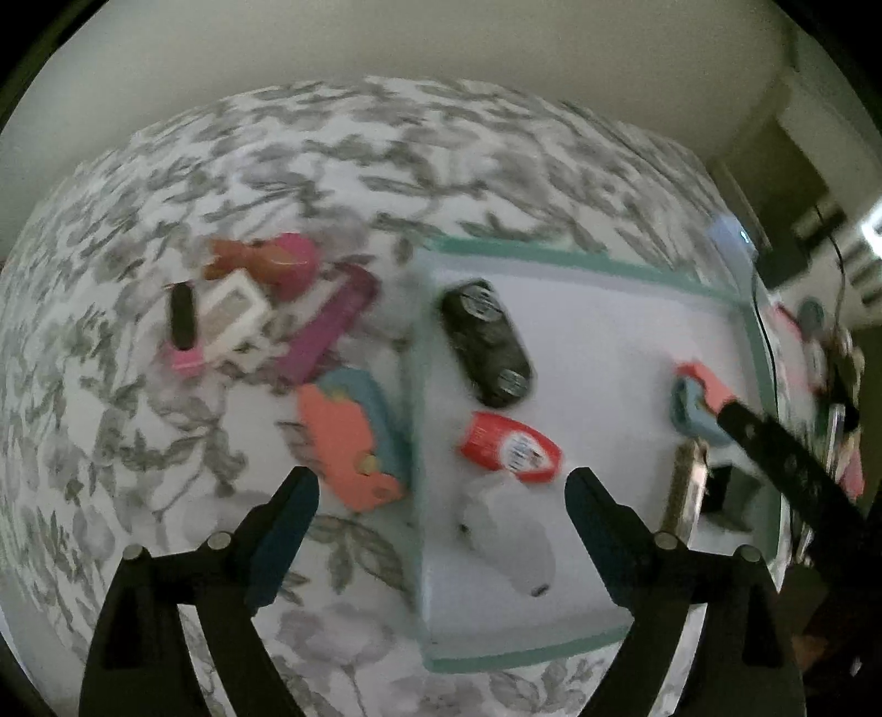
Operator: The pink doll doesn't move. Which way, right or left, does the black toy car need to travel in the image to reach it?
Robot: left
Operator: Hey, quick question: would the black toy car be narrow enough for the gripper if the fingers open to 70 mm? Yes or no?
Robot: yes
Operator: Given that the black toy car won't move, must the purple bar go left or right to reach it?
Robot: right
